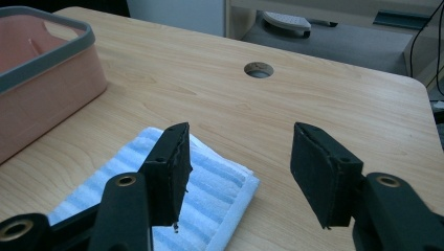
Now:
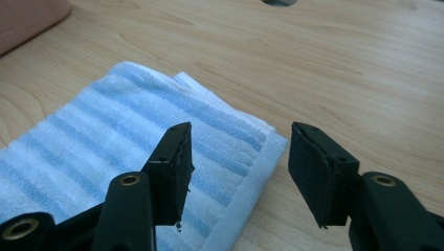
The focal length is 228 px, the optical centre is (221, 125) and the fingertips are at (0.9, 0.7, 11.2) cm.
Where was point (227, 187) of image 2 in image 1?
[221, 211]
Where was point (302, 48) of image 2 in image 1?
[275, 110]
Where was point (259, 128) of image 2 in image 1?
[241, 172]
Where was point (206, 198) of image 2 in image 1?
[208, 219]
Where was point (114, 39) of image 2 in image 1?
[139, 107]
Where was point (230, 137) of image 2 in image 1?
[222, 179]
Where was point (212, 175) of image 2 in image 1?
[211, 204]
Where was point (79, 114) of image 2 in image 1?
[121, 165]
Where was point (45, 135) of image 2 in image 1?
[100, 180]
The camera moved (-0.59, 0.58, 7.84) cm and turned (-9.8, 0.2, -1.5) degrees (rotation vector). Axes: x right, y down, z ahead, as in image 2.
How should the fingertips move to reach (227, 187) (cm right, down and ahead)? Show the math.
Same point in image 1: (221, 211)
Lens distortion: small
Without the rotation = (221, 211) rotated by (9.8, -0.2, 1.5) degrees = (219, 169)
Disparity in y = 169 - 187 = -18 px
Pixels from centre = 169 - 125 = 44 px
Depth = (focal length * move down - pixels from centre * move ahead) / disparity = (228 * 0.58 - 44 * 7.84) / (-18) = (132.24 - 344.96) / (-18) = -212.72 / (-18) = 11.8 cm
Right of the camera = (x - centre x) * depth / focal length = (227 - 221) * 11.8 / 228 = 0.3 cm
Down from the camera = (y - centre y) * depth / focal length = (187 - 125) * 11.8 / 228 = 3.2 cm
Offset = (right, down, depth) - fingertips = (0.3, 3.2, 11.8) - (0.9, 0.7, 11.2) = (-0.6, 2.5, 0.6) cm
If I closed now, would that point be between the fingertips? no
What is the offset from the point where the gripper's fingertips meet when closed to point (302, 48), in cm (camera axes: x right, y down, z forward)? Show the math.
Same point in image 1: (275, 110)
Lens distortion: small
Without the rotation = (275, 110) rotated by (9.8, -0.2, 1.5) degrees = (276, 71)
Disparity in x = 276 - 302 = -26 px
Pixels from centre = 276 - 221 = 55 px
Depth = (focal length * move right - pixels from centre * move ahead) / disparity = (228 * (-0.59) - 55 * 7.84) / (-26) = (-134.52 - 431.2) / (-26) = -565.72 / (-26) = 21.8 cm
Right of the camera = (x - centre x) * depth / focal length = (302 - 221) * 21.8 / 228 = 7.7 cm
Down from the camera = (y - centre y) * depth / focal length = (48 - 125) * 21.8 / 228 = -7.4 cm
Offset = (right, down, depth) - fingertips = (7.7, -7.4, 21.8) - (0.9, 0.7, 11.2) = (6.8, -8.1, 10.6) cm
If I closed now, would that point be between the fingertips? no
